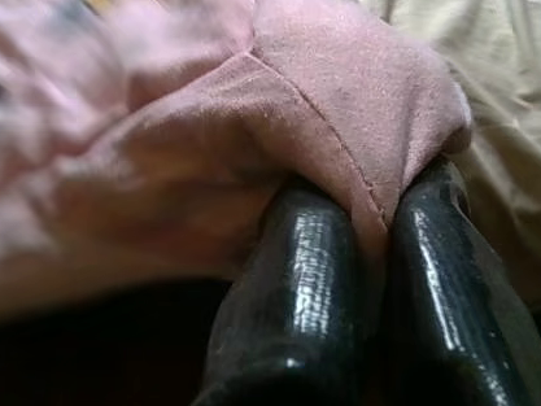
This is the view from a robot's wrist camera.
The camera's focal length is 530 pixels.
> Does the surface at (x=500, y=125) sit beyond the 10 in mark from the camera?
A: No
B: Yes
B: Yes
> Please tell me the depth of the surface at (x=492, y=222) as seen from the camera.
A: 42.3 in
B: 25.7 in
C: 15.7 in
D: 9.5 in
C: 15.7 in
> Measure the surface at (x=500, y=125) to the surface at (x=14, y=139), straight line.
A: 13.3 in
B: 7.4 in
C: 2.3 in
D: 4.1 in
A: 13.3 in
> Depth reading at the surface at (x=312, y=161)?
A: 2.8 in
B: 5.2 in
A: 2.8 in
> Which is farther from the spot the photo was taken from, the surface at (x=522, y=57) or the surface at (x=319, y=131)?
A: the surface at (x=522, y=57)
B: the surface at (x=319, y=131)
A: the surface at (x=522, y=57)
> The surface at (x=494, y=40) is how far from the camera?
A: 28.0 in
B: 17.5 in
B: 17.5 in
